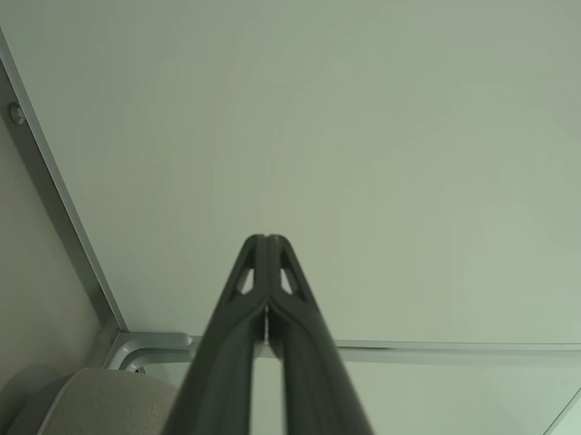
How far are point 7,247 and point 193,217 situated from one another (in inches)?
12.58

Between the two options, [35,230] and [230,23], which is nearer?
[230,23]

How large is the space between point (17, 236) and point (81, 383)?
11.21 inches

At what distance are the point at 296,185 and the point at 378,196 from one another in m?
0.137

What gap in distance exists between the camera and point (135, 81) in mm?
534

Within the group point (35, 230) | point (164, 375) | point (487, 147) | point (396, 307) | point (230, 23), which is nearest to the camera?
point (230, 23)

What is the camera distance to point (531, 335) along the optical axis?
813 millimetres

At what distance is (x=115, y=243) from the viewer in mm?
704

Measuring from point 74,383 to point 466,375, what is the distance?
0.846m

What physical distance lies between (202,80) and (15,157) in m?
0.376

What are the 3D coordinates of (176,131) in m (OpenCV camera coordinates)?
(-0.179, -0.137, 0.578)

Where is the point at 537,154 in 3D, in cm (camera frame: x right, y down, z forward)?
(36.5, -9.3, 58.0)

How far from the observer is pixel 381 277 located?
741 mm

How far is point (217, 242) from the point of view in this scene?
2.298 ft

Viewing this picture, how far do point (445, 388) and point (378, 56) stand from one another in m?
0.801

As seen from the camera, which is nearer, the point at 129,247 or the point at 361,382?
the point at 129,247

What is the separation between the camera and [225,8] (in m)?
0.483

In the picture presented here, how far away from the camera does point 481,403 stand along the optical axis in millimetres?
958

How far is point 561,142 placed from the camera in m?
0.568

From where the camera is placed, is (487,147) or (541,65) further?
(487,147)

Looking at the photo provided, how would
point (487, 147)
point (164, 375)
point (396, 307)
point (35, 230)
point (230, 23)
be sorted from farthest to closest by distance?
1. point (164, 375)
2. point (396, 307)
3. point (35, 230)
4. point (487, 147)
5. point (230, 23)

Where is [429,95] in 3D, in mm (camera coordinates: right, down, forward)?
(193, -170, 540)

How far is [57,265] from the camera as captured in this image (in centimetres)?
71.6
